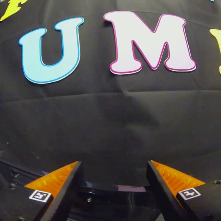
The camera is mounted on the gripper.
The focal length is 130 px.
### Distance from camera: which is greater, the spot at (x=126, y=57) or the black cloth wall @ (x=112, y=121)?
the black cloth wall @ (x=112, y=121)

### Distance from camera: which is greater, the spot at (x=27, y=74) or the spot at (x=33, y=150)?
the spot at (x=33, y=150)

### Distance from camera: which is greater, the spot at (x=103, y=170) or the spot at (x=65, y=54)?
the spot at (x=103, y=170)

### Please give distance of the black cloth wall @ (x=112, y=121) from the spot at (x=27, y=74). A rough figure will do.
434 millimeters

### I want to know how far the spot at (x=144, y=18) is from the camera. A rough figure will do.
380 millimeters

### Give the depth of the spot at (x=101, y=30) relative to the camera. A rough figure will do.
407 millimeters

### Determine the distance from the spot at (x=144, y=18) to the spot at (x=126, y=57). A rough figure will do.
216 millimeters

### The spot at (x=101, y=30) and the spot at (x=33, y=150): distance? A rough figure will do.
702 millimeters

